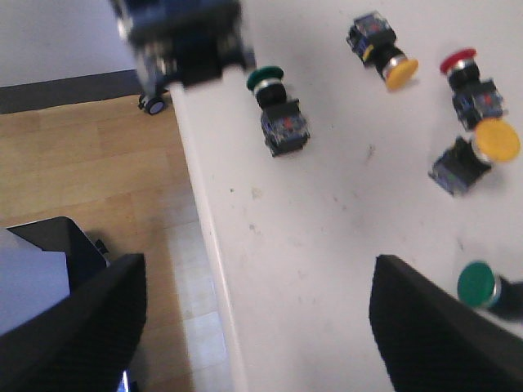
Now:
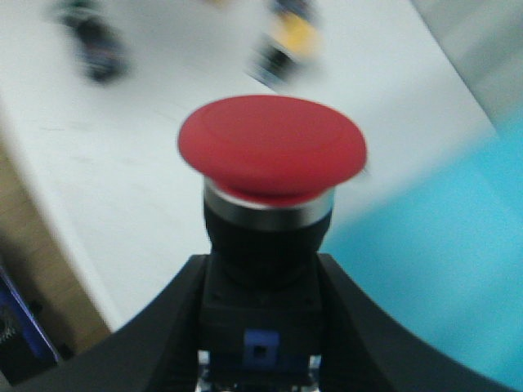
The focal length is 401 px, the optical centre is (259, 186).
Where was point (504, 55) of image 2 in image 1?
out of view
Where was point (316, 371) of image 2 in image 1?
on the gripper
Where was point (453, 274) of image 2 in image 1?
out of view
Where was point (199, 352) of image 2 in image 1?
on the gripper
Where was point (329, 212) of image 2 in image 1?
moved
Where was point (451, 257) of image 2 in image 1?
out of view
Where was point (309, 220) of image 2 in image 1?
moved
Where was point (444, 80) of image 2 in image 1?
out of view
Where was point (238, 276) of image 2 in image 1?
moved
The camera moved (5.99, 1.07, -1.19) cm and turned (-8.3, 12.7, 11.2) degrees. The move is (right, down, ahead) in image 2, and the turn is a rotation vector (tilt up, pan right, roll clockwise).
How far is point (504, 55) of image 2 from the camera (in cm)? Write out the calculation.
Same point in image 1: out of view, so can't triangulate
Depth by eye ≈ 43.2 cm
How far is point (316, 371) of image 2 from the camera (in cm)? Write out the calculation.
Same point in image 1: it moves with the camera, so can't triangulate
Depth by eye ≈ 8.4 cm
